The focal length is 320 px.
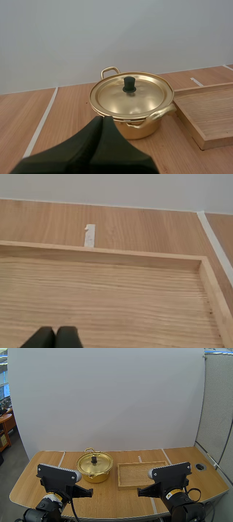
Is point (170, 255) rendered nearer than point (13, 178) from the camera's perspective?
Yes

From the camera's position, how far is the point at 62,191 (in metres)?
0.467

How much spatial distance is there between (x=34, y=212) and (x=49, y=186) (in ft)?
0.155

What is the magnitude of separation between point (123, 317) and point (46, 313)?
0.228 ft

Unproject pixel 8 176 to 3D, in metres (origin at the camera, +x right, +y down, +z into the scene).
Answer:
(-0.157, -0.123, 0.450)

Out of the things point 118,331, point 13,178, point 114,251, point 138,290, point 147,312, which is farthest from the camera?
point 13,178

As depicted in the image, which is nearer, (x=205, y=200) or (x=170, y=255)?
(x=170, y=255)

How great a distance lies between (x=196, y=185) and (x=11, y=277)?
0.970ft

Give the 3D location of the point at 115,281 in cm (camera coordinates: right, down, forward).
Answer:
(-0.1, 2.1, 32.9)

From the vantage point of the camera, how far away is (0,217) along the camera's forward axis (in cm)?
42.7

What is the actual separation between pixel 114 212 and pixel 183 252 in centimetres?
12.5

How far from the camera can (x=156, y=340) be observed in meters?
0.274

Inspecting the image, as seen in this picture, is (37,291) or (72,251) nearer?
(37,291)

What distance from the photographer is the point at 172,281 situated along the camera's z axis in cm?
33.8

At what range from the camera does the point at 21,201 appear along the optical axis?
1.544 feet

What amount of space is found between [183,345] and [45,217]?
0.863 feet

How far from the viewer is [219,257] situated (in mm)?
399

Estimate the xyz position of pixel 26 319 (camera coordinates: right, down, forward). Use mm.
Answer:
(-79, 52, 276)

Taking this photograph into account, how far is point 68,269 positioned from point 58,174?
17.9cm

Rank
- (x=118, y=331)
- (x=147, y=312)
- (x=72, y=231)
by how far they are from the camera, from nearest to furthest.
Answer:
1. (x=118, y=331)
2. (x=147, y=312)
3. (x=72, y=231)

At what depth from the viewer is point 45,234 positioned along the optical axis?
402mm

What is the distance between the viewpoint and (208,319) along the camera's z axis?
0.300 metres

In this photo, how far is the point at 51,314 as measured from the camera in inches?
11.16
